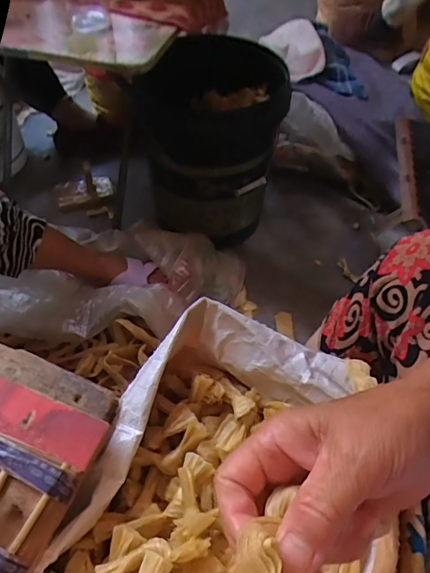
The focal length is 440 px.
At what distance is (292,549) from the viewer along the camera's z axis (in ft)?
0.613

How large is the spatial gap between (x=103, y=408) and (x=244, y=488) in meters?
0.190

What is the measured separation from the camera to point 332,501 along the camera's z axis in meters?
0.188

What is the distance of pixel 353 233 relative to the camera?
1029mm

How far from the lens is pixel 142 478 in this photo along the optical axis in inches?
15.31

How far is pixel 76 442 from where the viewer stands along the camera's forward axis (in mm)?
340

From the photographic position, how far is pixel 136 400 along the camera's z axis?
14.77 inches

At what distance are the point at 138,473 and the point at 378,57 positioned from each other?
1175 millimetres

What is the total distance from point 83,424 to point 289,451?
0.196 meters

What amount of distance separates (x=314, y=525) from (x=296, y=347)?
0.238 m

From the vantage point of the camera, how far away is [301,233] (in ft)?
3.412

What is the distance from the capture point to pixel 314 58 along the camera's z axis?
0.973 metres

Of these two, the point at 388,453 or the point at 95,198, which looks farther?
the point at 95,198

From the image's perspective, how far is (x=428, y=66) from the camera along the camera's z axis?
3.265 ft

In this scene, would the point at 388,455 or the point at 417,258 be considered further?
the point at 417,258

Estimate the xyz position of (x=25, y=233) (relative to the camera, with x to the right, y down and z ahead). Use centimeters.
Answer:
(-30.4, -8.5, 70.1)

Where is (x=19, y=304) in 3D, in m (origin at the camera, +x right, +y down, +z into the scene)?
(-0.372, 0.033, 0.831)

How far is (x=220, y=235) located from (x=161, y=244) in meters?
0.150

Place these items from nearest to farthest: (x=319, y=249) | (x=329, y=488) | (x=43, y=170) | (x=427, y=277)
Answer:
(x=329, y=488) < (x=427, y=277) < (x=319, y=249) < (x=43, y=170)

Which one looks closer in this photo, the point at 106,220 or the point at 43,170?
the point at 106,220

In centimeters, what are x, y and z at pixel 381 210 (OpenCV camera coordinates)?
(41.0, -18.6, 107.3)

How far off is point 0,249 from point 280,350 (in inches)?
19.38

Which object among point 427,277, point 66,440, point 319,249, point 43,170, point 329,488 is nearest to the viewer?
point 329,488
